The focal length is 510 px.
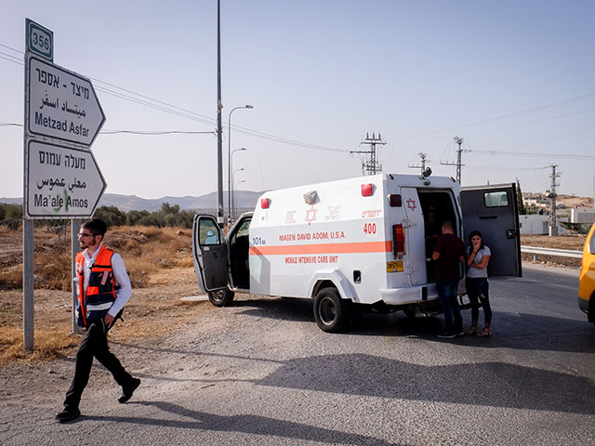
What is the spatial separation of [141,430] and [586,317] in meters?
7.68

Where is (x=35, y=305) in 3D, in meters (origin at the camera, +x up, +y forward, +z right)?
(-1.80, 11.13, -5.74)

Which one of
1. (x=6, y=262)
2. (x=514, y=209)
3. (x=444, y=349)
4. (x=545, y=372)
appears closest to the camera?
(x=545, y=372)

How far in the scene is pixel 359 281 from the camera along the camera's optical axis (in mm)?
7379

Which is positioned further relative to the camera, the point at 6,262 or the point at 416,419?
the point at 6,262

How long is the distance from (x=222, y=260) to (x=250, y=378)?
4.53 meters

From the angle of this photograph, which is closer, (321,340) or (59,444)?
(59,444)

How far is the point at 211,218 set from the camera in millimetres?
10305

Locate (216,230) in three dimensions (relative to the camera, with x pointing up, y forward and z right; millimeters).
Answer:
(-160, 10281, -1647)

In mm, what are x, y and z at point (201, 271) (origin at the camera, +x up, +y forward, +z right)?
(-953, 9914, -1878)

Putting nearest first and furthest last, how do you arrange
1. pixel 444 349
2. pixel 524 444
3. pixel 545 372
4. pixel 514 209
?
1. pixel 524 444
2. pixel 545 372
3. pixel 444 349
4. pixel 514 209

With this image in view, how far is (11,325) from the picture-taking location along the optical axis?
8922 millimetres

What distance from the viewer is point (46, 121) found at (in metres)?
7.16

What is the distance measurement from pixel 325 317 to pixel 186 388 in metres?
2.99

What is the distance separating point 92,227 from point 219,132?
16.7 metres

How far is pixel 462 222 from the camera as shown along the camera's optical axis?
817cm

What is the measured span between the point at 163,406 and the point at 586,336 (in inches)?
234

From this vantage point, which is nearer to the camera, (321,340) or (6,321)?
(321,340)

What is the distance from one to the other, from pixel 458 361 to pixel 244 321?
166 inches

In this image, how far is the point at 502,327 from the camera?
7.98 m

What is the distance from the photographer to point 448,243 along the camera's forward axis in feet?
23.6

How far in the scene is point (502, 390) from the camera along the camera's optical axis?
5043 mm

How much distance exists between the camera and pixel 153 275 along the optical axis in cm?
1764
